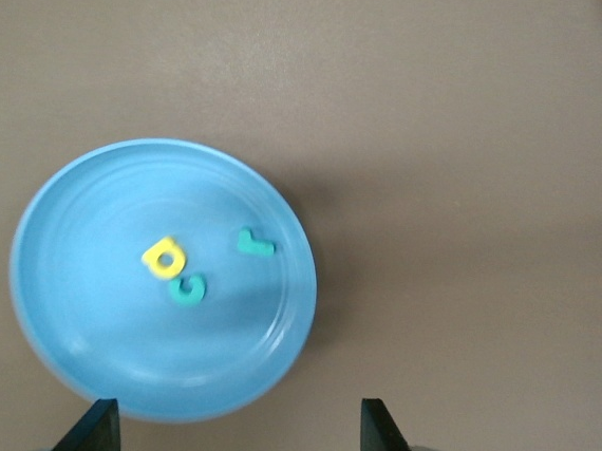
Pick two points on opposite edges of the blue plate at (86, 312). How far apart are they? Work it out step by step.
Physical size: about 19.9 cm
Edge pixels: (21, 219), (306, 338)
Size in pixels = sqrt((306 - 21)^2 + (338 - 219)^2) = 309 px
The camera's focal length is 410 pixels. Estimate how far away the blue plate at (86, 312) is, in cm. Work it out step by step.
Depth = focal length * physical size / size in pixels = 410 * 19.9 / 309 = 26.4 cm
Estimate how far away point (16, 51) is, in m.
0.25
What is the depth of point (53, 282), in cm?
27.6
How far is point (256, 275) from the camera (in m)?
0.29
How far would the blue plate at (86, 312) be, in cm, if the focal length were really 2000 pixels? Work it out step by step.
Depth = focal length * physical size / size in pixels = 2000 * 19.9 / 309 = 128.8 cm
